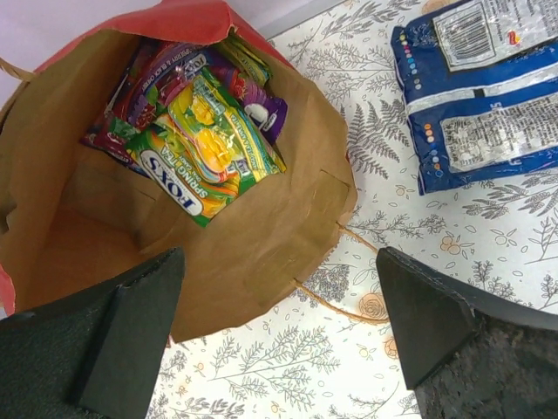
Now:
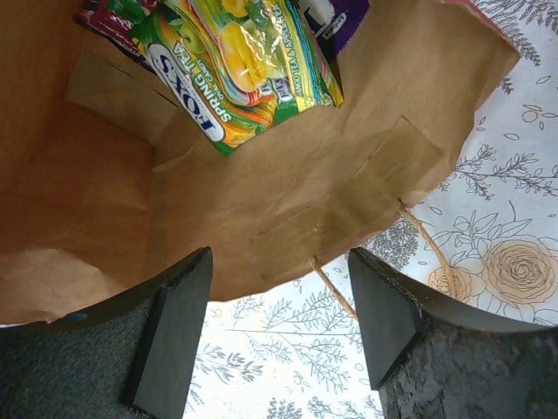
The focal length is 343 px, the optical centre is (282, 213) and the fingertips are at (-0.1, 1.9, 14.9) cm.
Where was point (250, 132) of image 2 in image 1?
[222, 203]
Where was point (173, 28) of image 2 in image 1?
[161, 138]
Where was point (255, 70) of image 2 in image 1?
[223, 156]
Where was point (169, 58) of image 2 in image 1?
[157, 159]
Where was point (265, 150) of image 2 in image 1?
[235, 216]
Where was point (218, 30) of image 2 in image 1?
[194, 135]
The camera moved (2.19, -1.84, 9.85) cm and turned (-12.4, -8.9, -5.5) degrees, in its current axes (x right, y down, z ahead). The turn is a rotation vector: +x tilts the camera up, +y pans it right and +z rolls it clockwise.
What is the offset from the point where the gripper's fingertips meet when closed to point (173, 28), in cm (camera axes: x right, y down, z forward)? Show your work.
Match in image 1: (161, 138)
Lens distortion: small
Corrected for the turn = (161, 138) rotated by (12.4, 8.9, 5.5) degrees = (223, 51)
Disparity in x = 223 - 173 = 50 px
Pixels from centre = 223 - 282 = -59 px
Depth = (focal length · move right - pixels from centre · move ahead) / disparity = (343 · 2.19 - (-59) · 9.85) / 50 = (751.17 - (-581.15)) / 50 = 1332.32 / 50 = 26.6 cm
Right of the camera ≈ -8.5 cm
Down from the camera ≈ -14.6 cm
Offset = (right, down, depth) - fingertips = (-8.5, -14.6, 26.6) - (-0.1, 1.9, 14.9) = (-8.4, -16.5, 11.7) cm
Is that point where the fingertips would close? no
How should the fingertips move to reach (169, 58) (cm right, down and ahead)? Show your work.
Match in image 1: (157, 159)
Lens distortion: small
Corrected for the turn = (157, 159) rotated by (12.4, 8.9, 5.5) degrees = (218, 73)
Disparity in x = 218 - 169 = 49 px
Pixels from centre = 218 - 282 = -64 px
Depth = (focal length · move right - pixels from centre · move ahead) / disparity = (343 · 2.19 - (-64) · 9.85) / 49 = (751.17 - (-630.4)) / 49 = 1381.57 / 49 = 28.2 cm
Right of the camera ≈ -9.4 cm
Down from the camera ≈ -12.9 cm
Offset = (right, down, depth) - fingertips = (-9.4, -12.9, 28.2) - (-0.1, 1.9, 14.9) = (-9.3, -14.8, 13.3) cm
Is that point where the fingertips would close? no
